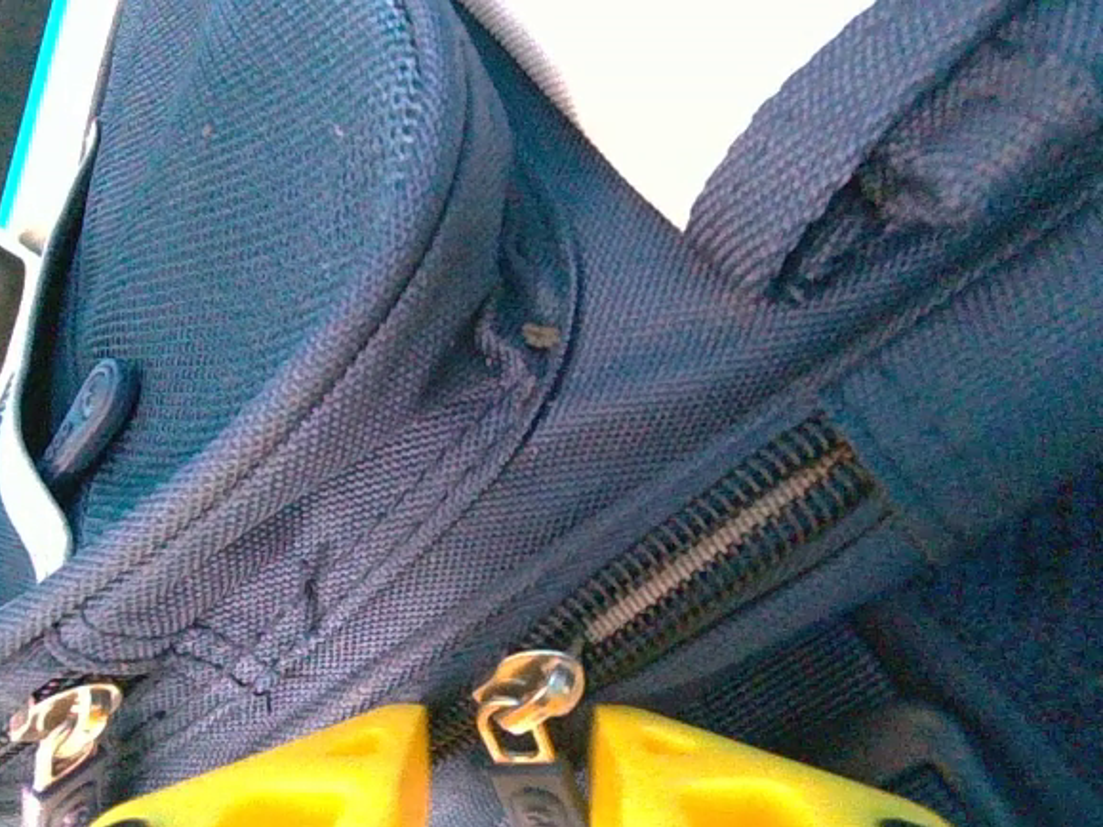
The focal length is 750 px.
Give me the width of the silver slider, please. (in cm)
About 1.2 cm
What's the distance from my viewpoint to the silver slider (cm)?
About 8.6 cm
